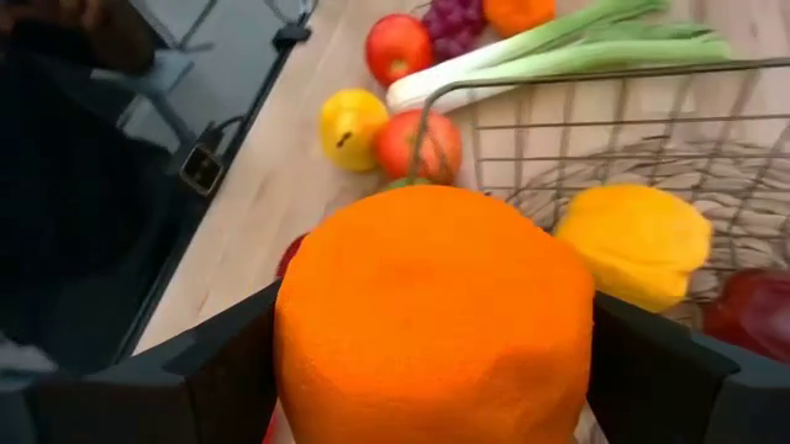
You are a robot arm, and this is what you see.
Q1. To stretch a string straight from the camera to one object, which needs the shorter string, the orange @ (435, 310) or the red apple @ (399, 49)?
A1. the orange

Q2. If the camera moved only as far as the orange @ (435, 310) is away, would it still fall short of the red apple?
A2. yes

